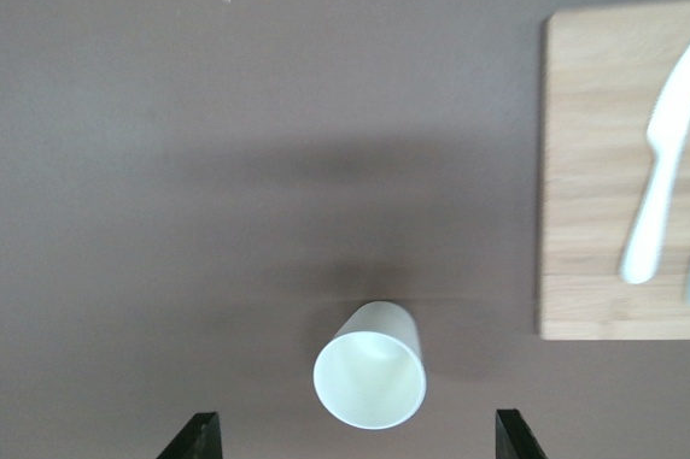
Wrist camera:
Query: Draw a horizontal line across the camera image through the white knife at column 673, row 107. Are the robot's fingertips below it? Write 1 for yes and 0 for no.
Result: 1.
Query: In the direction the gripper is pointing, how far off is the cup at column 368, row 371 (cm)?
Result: About 20.6 cm.
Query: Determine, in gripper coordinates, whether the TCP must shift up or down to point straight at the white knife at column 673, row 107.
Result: Up.
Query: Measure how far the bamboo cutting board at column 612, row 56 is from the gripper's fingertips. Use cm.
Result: About 28.9 cm.
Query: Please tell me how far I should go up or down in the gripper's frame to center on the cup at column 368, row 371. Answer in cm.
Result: 6.4 cm down.
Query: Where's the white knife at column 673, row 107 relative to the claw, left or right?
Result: Right.
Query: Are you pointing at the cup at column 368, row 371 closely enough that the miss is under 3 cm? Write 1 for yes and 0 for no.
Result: 0
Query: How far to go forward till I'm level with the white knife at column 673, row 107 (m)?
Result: About 0.165 m.
